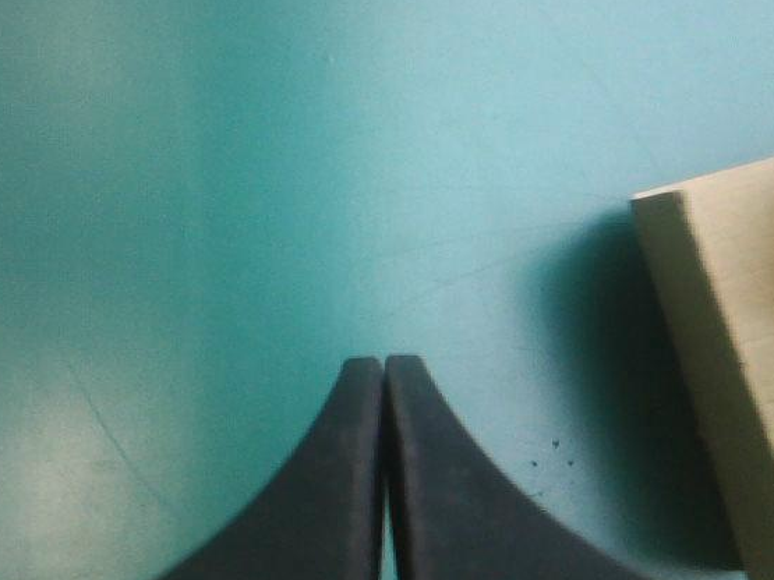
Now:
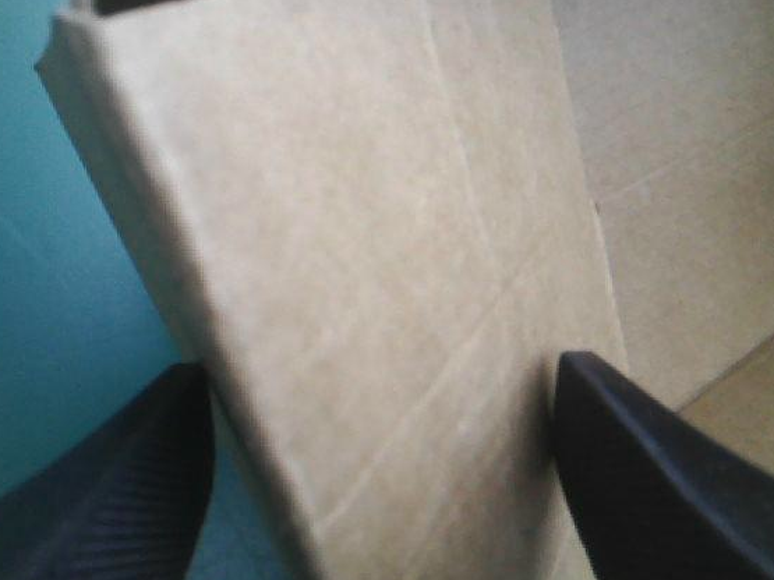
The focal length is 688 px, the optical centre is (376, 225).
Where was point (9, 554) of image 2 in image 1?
on the gripper
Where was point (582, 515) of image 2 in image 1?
on the gripper
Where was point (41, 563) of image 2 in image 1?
on the gripper
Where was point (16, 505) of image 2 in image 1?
on the gripper
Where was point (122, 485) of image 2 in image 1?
on the gripper
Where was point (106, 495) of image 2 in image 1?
on the gripper
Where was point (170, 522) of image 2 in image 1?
on the gripper
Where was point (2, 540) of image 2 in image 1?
on the gripper
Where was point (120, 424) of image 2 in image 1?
on the gripper
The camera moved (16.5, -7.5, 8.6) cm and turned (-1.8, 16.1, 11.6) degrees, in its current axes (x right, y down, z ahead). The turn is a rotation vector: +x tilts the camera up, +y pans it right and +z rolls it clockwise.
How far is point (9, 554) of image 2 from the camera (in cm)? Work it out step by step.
In image 1: it moves with the camera, so can't triangulate
Estimated depth ≈ 6.6 cm
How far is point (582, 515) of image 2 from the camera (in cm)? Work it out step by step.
In image 1: it moves with the camera, so can't triangulate
Estimated depth ≈ 10.8 cm
